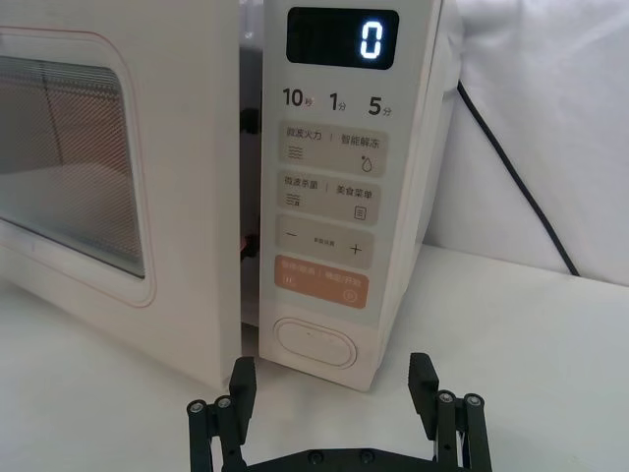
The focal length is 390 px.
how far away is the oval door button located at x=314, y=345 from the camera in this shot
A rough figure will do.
Approximately 10in.
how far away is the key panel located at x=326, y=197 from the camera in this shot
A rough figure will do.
Approximately 8in.
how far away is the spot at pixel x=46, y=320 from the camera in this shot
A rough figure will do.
Approximately 13in.
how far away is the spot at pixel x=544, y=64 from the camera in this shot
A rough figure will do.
Approximately 15in.
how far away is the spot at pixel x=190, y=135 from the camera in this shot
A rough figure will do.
Approximately 7in.
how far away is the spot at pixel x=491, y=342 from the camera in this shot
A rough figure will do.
Approximately 13in.
